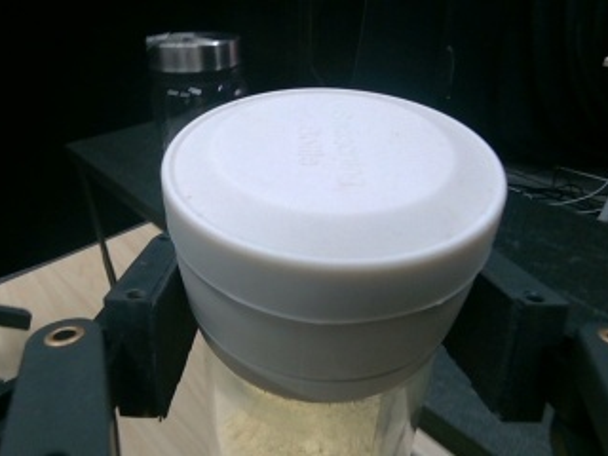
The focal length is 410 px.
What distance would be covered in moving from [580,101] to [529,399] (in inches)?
100.90

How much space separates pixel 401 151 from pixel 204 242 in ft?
0.135

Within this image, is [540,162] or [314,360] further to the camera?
[540,162]

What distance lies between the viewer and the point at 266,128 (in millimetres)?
85

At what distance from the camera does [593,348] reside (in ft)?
0.235

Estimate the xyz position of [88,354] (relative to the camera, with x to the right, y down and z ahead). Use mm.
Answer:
(-35, 21, 65)

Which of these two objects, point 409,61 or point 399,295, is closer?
point 399,295

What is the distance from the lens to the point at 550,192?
211.8 centimetres

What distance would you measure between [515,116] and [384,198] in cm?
261.2

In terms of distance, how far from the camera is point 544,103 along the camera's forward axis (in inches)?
87.82

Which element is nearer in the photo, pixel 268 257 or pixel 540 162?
pixel 268 257

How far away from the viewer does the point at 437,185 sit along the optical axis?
0.238 feet

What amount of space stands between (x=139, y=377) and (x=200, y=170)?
0.135ft

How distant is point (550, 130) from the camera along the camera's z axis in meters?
2.281

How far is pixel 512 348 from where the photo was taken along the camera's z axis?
0.082 m

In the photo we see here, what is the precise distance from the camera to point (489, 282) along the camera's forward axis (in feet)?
0.286

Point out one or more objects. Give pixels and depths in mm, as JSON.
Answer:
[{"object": "lid", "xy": [335, 221], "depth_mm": 65}]

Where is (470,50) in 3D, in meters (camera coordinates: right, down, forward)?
(0.914, -0.984, 2.343)
